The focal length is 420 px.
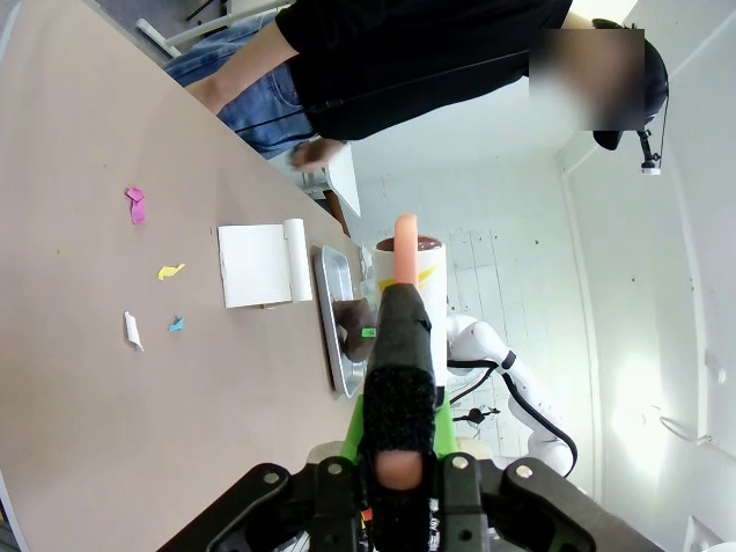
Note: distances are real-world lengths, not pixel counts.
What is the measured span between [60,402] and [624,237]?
3.426 meters

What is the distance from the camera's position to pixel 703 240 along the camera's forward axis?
1.793 meters

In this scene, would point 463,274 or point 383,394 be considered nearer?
point 383,394

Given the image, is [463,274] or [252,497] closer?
[252,497]

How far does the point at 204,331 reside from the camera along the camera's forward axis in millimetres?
434

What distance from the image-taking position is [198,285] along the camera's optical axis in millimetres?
436

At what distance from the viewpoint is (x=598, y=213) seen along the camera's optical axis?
128.64 inches

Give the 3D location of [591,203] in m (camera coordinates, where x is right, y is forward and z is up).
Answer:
(2.014, 3.391, 0.662)

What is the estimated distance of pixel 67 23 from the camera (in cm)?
23.6

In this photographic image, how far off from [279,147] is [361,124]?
0.589 feet

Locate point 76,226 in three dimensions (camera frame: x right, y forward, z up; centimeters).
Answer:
(-21.7, 26.1, 3.8)

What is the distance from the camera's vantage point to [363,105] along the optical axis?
75.1 cm

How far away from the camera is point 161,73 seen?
392 mm

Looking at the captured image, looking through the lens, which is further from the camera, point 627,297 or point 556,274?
point 556,274

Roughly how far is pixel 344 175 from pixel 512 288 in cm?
296.2

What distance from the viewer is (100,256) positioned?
286 mm

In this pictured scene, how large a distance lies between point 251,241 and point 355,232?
3.935 meters

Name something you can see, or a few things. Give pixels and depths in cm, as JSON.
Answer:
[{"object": "table", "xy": [90, 381], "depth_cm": 25.3}]
